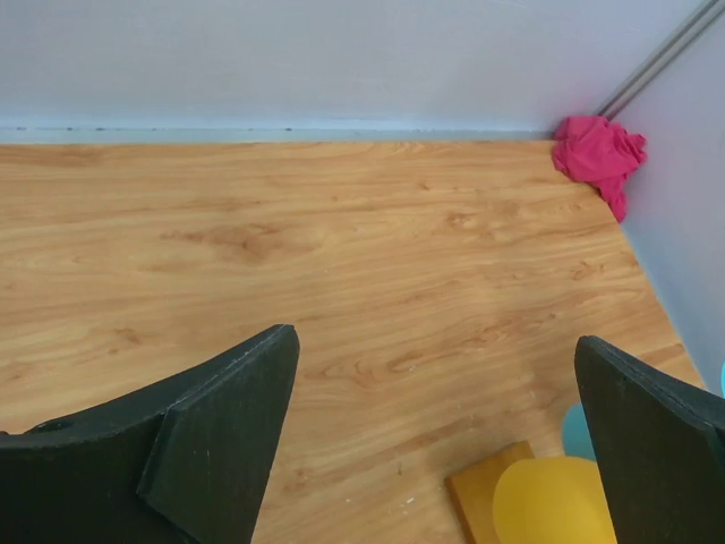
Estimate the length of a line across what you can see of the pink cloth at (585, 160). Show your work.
True span ~ 15.0 cm
Endpoints: (553, 149), (628, 176)
Span in the image = sqrt((628 - 553)**2 + (176 - 149)**2) = 80 px
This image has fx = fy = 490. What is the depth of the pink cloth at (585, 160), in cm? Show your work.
Depth = focal length * true span / span in the image = 490 * 15.0 / 80 = 91.9 cm
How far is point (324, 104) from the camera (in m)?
0.69
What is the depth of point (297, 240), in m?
0.62
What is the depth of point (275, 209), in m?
0.62
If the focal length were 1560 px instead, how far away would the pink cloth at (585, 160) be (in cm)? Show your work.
Depth = focal length * true span / span in the image = 1560 * 15.0 / 80 = 292.5 cm
